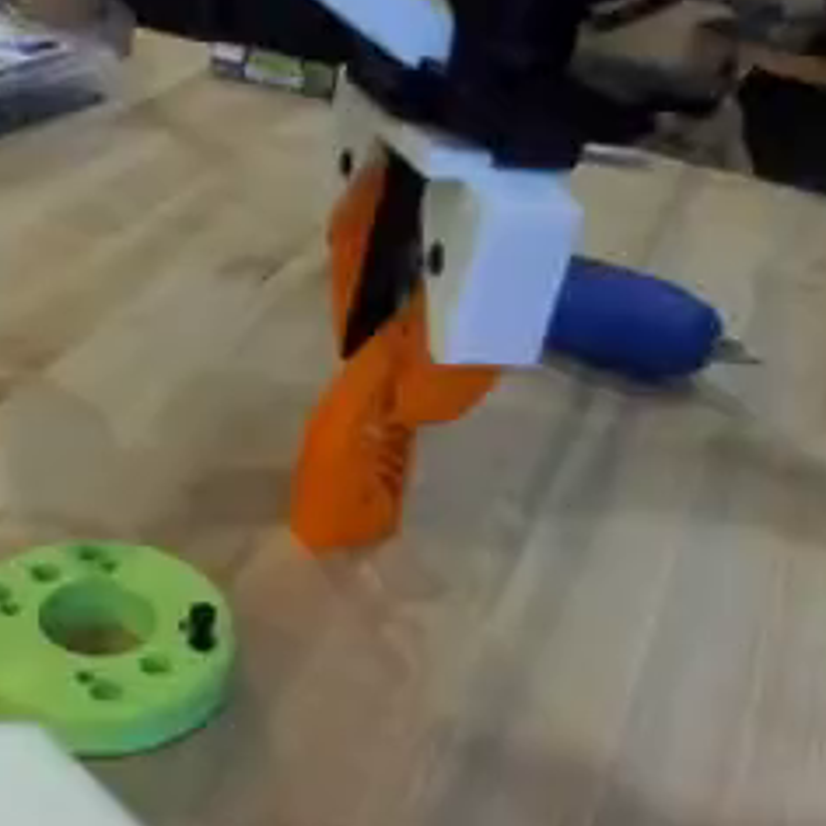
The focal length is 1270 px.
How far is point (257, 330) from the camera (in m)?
0.63
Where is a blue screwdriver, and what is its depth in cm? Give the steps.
Pixel: (635, 327)
Edges: (637, 383), (671, 281)
Size in pixels = √((671 - 637)² + (383 - 281)²) = 108 px
Real size ≈ 5.1 cm
Distance = focal length · real size / size in pixels = 1270 · 5.1 / 108 = 60.0 cm
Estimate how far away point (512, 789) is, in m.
0.40
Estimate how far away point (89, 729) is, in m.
0.38
